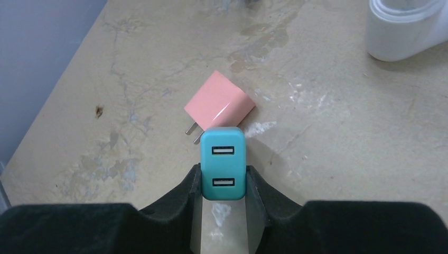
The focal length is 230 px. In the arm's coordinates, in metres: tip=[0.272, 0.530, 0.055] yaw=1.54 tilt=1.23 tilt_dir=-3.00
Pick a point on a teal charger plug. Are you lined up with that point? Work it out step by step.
Teal charger plug: pixel (223, 139)
Spot straight below the gripper: (225, 170)
Offset right in the picture ≈ 0.011 m
Offset up in the picture ≈ 0.012 m
Picture right, in the arm's axes = (cos(yaw), sin(yaw)) = (cos(1.54), sin(1.54)) = (0.031, 1.000)
Picture up, in the arm's axes = (-sin(yaw), cos(yaw)) = (-1.000, 0.031)
Move = offset right × picture right + offset up × picture up = 0.011 × (0.031, 1.000) + 0.012 × (-1.000, 0.031) = (-0.012, 0.011) m
New position = tip + move = (0.272, 0.530) + (-0.012, 0.011) = (0.260, 0.541) m
Distance to move = √((-0.012)² + 0.011²) = 0.016 m
Lined up (within 0.02 m)? 0.016 < 0.02, so yes
